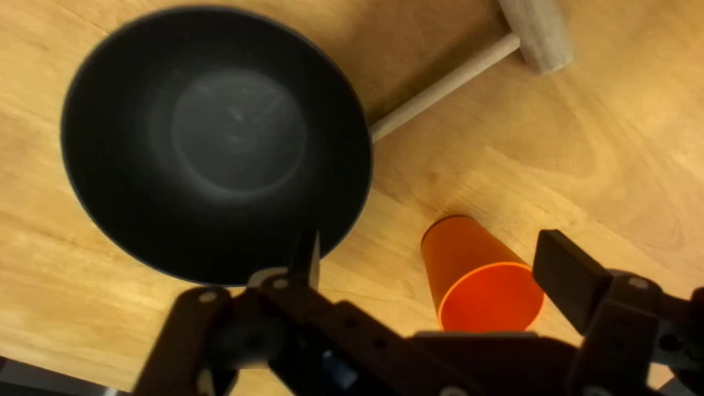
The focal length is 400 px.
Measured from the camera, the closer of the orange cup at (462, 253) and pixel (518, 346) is pixel (518, 346).
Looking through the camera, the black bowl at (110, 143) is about 9.6 inches away.
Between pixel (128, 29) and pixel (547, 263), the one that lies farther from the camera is pixel (128, 29).
